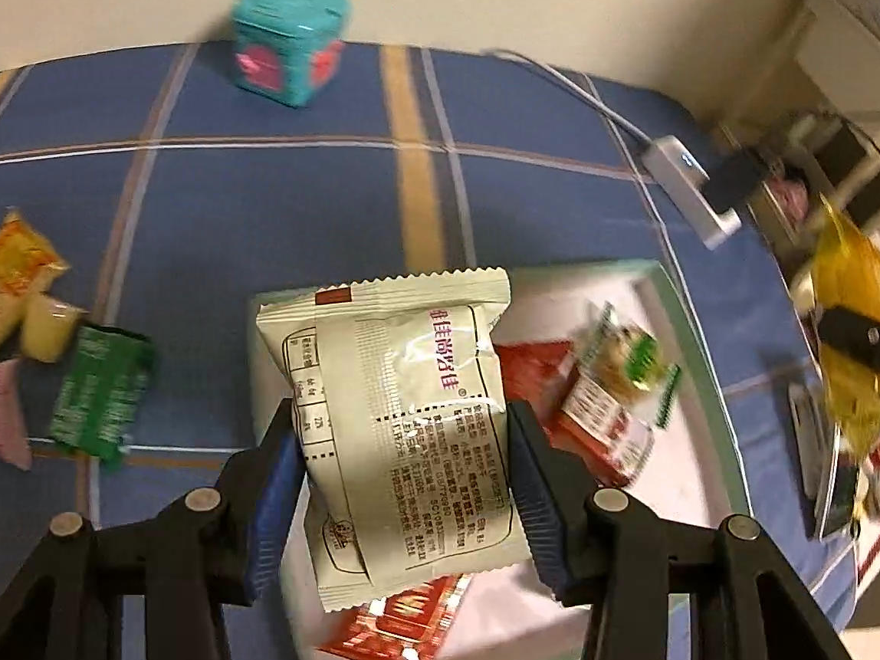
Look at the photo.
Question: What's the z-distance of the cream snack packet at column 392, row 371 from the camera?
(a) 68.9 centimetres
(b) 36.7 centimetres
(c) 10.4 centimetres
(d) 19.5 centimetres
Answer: (c)

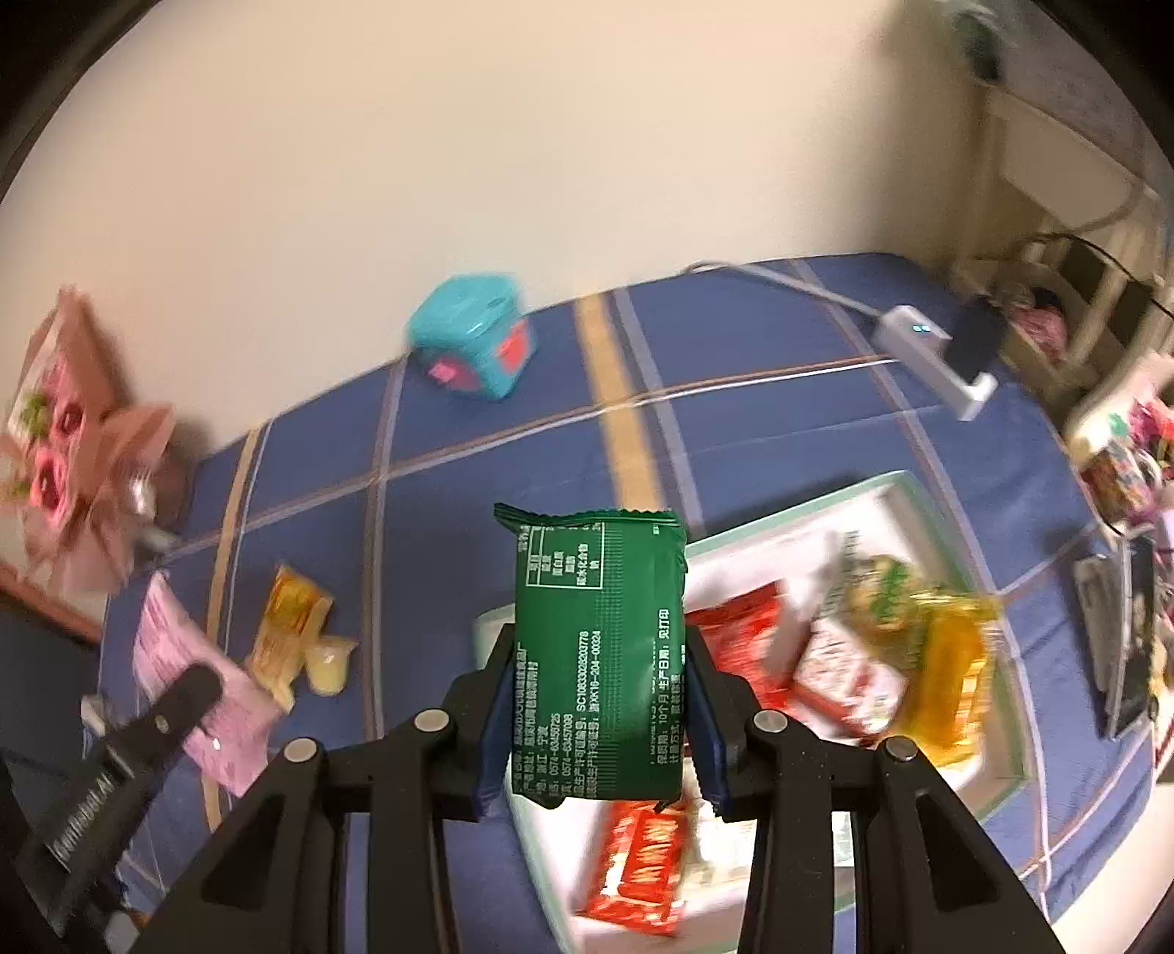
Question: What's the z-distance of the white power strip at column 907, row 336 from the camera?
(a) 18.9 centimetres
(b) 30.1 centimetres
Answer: (b)

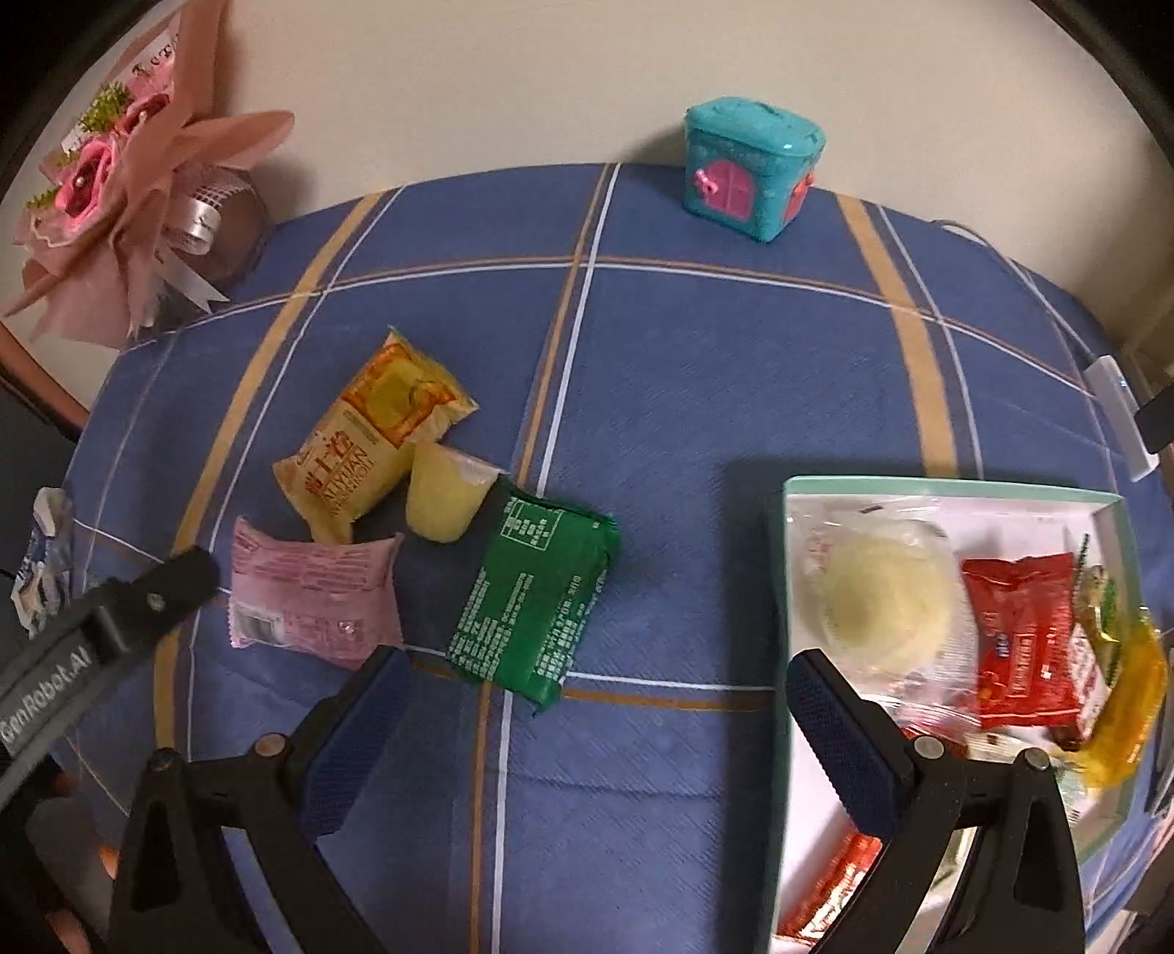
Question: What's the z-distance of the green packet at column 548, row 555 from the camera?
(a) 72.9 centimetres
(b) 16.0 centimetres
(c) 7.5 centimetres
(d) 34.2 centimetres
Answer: (b)

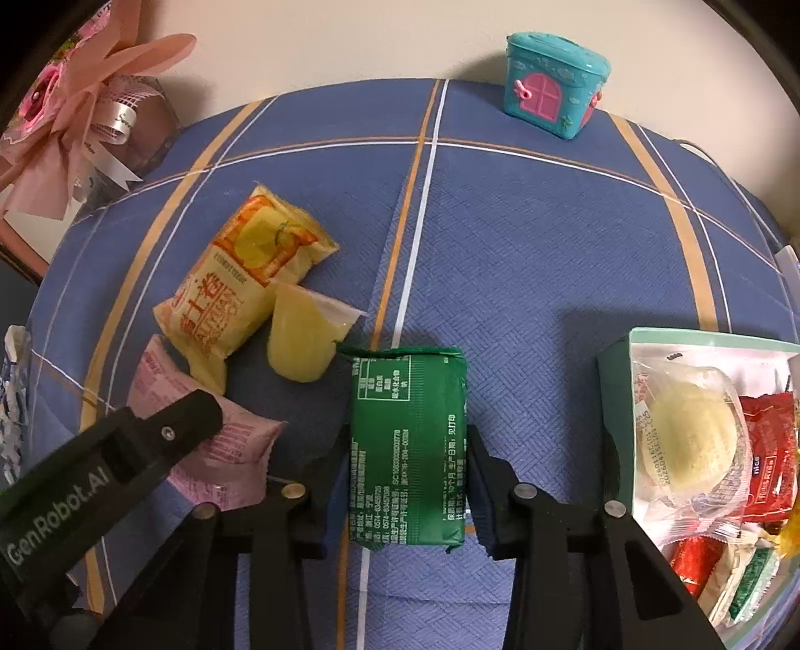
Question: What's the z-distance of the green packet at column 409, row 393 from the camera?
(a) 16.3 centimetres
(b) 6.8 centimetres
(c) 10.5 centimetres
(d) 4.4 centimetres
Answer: (c)

